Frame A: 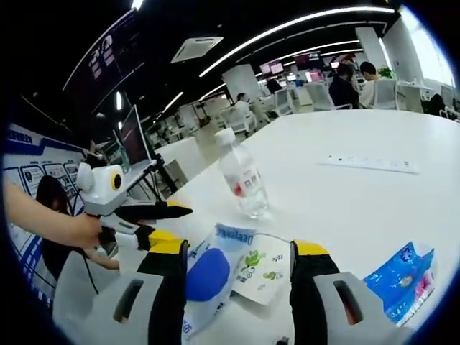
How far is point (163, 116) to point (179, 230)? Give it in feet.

17.6

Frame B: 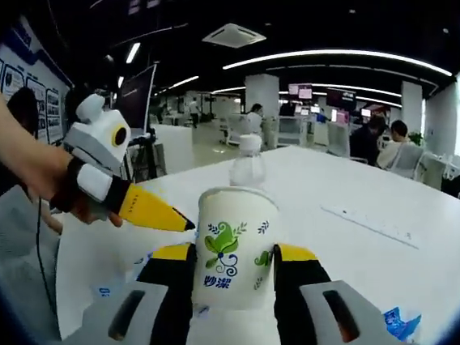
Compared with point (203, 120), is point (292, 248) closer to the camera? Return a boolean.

true

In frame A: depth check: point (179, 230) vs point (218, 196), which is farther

point (218, 196)

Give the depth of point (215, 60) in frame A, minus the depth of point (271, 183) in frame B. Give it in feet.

11.1

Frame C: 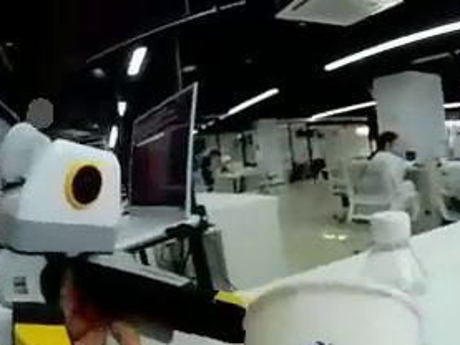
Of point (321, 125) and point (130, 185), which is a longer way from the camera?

point (321, 125)

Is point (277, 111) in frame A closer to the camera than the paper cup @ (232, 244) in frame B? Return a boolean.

false

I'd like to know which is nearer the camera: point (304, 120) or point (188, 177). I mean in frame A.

point (304, 120)

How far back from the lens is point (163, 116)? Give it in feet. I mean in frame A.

15.1

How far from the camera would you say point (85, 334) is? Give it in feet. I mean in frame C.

0.6

